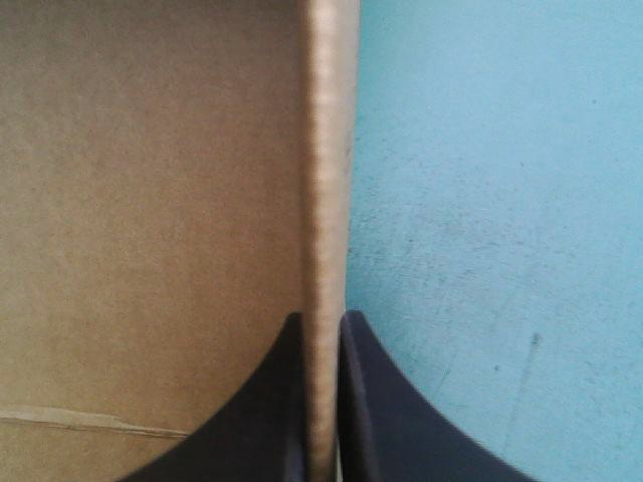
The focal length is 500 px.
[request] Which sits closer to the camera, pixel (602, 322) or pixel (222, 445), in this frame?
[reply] Pixel (222, 445).
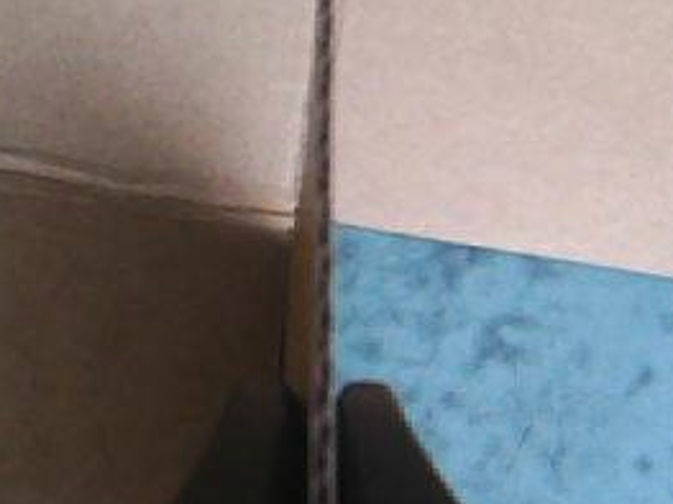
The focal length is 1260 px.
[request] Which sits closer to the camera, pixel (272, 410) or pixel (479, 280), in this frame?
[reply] Pixel (272, 410).
